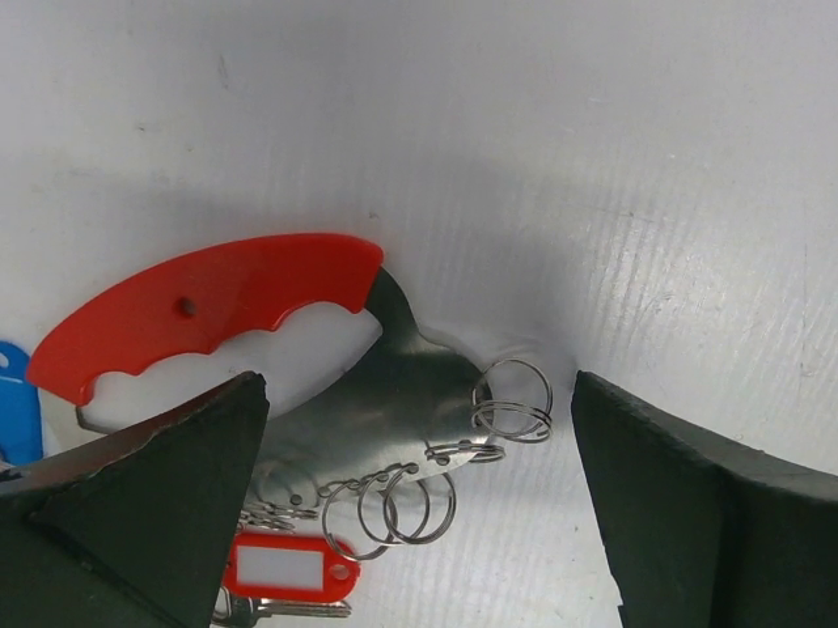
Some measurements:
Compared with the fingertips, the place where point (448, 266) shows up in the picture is higher.
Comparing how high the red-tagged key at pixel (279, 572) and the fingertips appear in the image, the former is lower.
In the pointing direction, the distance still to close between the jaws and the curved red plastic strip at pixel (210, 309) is 1.7 cm.
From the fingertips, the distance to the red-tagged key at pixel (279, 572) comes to 9.0 cm.
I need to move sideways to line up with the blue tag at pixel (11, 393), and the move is 13.2 cm left.
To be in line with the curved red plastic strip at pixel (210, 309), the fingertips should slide 6.3 cm left.
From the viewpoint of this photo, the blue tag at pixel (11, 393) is 16.4 cm away.
